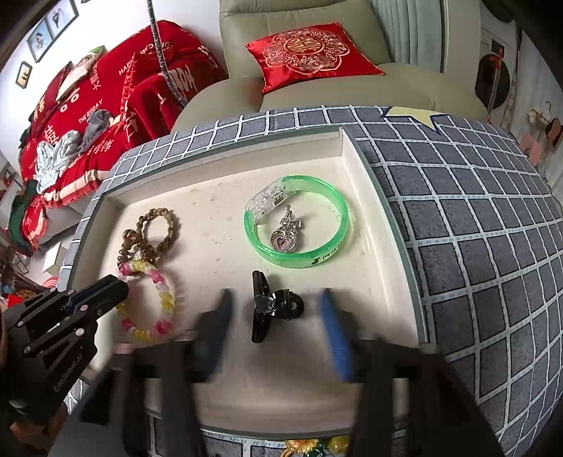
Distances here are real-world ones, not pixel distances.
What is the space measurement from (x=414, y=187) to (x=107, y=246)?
329 mm

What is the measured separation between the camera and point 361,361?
0.219 ft

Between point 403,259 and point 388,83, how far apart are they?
0.64 m

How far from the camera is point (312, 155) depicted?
0.19 m

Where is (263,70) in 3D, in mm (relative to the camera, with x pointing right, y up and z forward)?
(-45, 607, 600)

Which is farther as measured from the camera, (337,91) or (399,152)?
(337,91)

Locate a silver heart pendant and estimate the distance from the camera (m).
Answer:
[283, 241], 0.148 m

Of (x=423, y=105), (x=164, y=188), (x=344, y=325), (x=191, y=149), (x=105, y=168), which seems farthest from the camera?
(x=105, y=168)

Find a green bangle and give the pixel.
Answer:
(299,225)

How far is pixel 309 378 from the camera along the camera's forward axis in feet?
0.35

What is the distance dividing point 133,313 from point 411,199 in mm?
253

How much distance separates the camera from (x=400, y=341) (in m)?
0.10

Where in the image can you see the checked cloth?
(475, 246)

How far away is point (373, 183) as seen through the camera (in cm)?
12.9

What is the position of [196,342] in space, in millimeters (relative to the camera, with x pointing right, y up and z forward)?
(-32, -41, 76)

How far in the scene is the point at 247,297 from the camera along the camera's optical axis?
13.8 cm

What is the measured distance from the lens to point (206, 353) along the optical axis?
0.07 metres

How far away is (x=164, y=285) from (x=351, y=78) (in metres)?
0.70

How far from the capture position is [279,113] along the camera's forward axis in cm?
26.5

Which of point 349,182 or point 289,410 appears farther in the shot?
point 349,182
